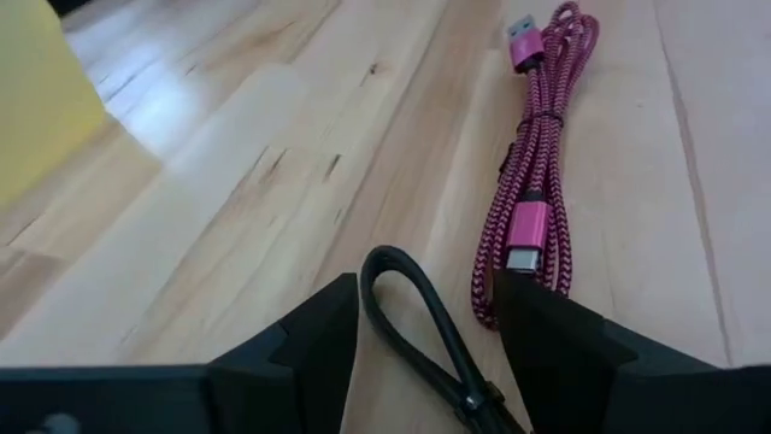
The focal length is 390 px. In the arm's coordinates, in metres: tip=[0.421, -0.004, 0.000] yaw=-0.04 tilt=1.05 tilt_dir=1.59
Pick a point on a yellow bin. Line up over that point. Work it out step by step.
Yellow bin: pixel (52, 109)
Where the gripper would land: (425, 297)
Offset right in the image ≈ -0.175 m
Offset up in the image ≈ 0.108 m
Image right, in the arm's axes = (cos(yaw), sin(yaw)) = (cos(-0.04), sin(-0.04)) = (0.999, -0.040)
Image up, in the arm's axes = (-sin(yaw), cos(yaw)) = (0.040, 0.999)
Move = offset right × image right + offset up × image up = -0.175 × (0.999, -0.040) + 0.108 × (0.040, 0.999) = (-0.171, 0.115) m
Goal = tip + move = (0.421, -0.004) + (-0.171, 0.115) = (0.250, 0.111) m
Length of the move = √((-0.171)² + 0.115²) = 0.206 m
Lined up before moving (within 0.02 m)? 0.206 ≥ 0.02, so no
